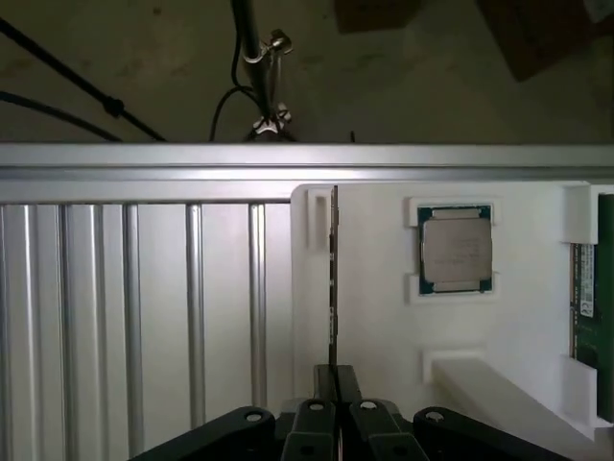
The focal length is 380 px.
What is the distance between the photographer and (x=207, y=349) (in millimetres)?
241

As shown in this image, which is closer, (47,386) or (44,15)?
(47,386)

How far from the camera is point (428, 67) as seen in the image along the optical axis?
1102 millimetres

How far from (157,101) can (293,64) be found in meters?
0.397

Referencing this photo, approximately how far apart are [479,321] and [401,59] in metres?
1.042

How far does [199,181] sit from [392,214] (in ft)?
0.407

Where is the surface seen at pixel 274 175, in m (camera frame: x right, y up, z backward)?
(-0.020, 0.038, -0.242)

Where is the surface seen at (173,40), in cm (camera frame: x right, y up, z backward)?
(-37.8, 55.2, -106.4)

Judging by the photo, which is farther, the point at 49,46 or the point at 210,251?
the point at 49,46

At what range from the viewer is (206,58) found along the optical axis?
1.067m

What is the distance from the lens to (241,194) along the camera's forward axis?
0.240 metres

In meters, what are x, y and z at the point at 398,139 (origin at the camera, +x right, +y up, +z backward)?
(0.266, 0.274, -1.085)

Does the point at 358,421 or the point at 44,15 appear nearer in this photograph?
the point at 358,421

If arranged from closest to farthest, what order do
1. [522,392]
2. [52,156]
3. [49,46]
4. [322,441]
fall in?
[322,441] → [522,392] → [52,156] → [49,46]

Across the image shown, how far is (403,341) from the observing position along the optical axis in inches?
9.39

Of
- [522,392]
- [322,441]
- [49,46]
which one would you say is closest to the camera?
[322,441]

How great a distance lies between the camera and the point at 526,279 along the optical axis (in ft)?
0.795

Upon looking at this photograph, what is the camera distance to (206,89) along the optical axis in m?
1.064

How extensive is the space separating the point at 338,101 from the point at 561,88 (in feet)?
2.241

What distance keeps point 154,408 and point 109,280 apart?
86 mm

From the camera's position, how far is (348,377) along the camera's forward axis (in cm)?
13.7

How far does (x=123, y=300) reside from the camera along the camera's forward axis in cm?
23.7

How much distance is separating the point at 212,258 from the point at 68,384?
0.121 meters
